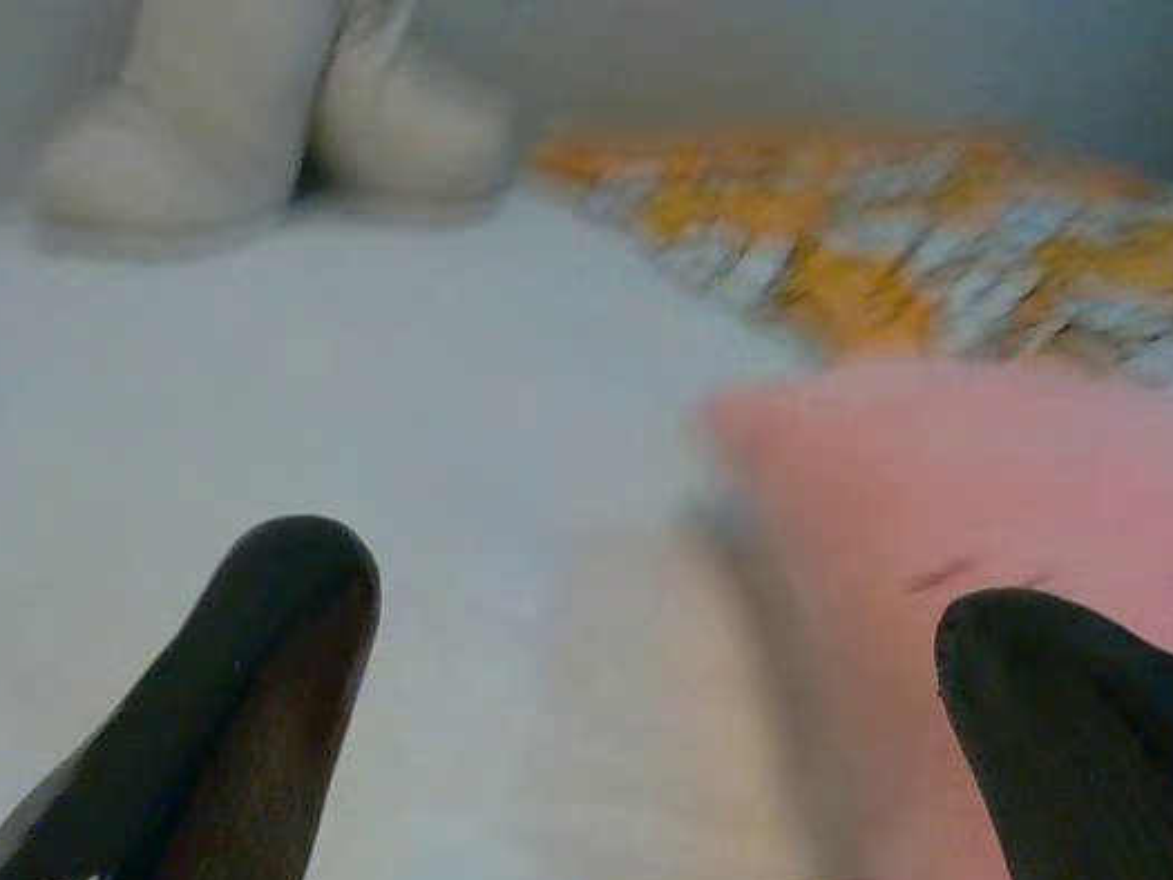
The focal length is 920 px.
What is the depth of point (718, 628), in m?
0.437
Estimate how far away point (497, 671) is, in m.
0.406
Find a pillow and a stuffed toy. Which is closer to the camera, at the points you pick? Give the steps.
Pillow: pixel (908, 490), depth ≈ 31.5 cm
Stuffed toy: pixel (231, 88), depth ≈ 84.6 cm
Comparison: 31.5 < 84.6
Closer: pillow
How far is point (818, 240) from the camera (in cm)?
87.5
